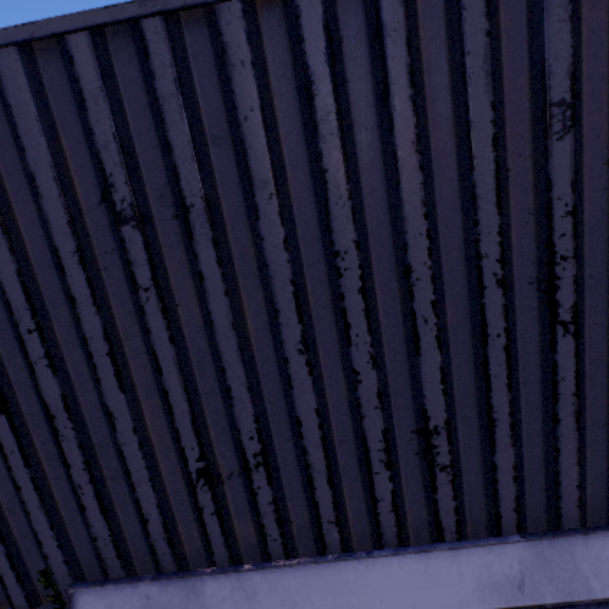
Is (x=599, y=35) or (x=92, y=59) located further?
(x=92, y=59)

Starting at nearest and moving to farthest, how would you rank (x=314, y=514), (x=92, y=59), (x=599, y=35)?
(x=599, y=35), (x=92, y=59), (x=314, y=514)

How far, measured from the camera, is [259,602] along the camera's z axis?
208 cm

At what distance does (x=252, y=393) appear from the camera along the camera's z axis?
2.03 m

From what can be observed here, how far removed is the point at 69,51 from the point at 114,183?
46 cm

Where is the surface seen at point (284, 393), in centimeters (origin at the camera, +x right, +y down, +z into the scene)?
(-8, 41, 203)

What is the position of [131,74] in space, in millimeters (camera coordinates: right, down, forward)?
(-630, -839, 1877)

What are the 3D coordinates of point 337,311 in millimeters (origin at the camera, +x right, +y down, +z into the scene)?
(145, 39, 1931)

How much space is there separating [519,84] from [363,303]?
38.5 inches

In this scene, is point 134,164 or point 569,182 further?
point 134,164

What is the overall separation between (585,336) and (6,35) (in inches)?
98.0

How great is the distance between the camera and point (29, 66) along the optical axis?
6.23ft

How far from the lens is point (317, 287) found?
1.94 meters

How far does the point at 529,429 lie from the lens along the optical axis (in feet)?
6.36

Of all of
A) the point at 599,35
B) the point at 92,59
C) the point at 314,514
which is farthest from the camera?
the point at 314,514

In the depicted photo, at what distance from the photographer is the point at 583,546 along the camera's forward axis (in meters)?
1.90

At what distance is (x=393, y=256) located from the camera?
1.88m

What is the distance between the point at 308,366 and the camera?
1968 millimetres

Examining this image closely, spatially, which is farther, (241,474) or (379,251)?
(241,474)

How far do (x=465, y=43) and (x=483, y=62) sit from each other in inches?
3.5

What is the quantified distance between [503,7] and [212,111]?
110 centimetres

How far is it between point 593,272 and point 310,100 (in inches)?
51.0

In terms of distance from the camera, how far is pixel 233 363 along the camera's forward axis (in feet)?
6.57
